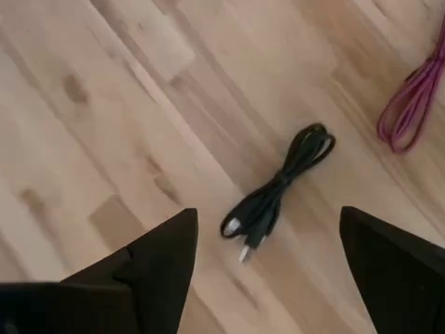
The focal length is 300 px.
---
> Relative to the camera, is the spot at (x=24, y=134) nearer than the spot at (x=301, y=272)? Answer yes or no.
no
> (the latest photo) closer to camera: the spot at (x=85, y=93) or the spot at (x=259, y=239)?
The spot at (x=259, y=239), it seems.
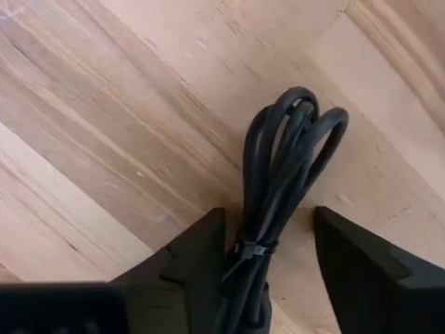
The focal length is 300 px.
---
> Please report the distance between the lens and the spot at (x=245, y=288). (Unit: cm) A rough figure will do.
Depth: 10 cm.
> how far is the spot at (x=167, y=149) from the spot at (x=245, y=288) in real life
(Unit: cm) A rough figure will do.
I'd say 5 cm.
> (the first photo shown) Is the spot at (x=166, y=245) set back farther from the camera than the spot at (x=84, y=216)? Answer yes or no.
no
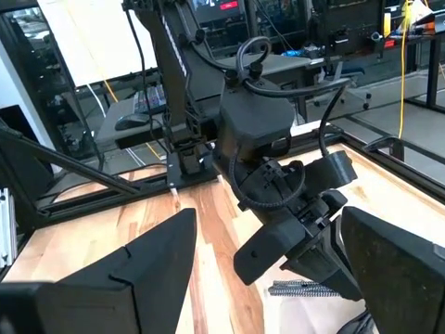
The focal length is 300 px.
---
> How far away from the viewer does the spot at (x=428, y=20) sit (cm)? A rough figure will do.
232 cm or so.
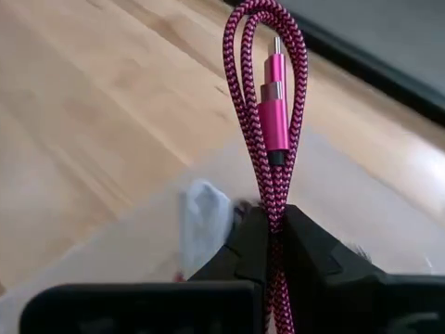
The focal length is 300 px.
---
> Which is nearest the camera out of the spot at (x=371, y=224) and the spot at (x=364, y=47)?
The spot at (x=371, y=224) is closest.
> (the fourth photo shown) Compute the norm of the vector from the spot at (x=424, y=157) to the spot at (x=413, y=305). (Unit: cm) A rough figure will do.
It's about 25 cm.
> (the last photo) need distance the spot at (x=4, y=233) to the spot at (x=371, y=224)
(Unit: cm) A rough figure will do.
approx 25 cm
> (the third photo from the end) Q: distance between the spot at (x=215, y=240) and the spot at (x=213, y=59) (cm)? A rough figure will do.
I get 5 cm.
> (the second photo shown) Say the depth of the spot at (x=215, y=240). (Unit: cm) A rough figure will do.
Around 8 cm.
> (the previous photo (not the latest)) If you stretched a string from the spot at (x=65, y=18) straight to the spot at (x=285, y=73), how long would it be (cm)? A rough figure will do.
Approximately 237 cm.
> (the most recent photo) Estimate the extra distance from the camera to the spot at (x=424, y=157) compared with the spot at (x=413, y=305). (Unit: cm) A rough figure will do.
The spot at (x=424, y=157) sits 21 cm further back.
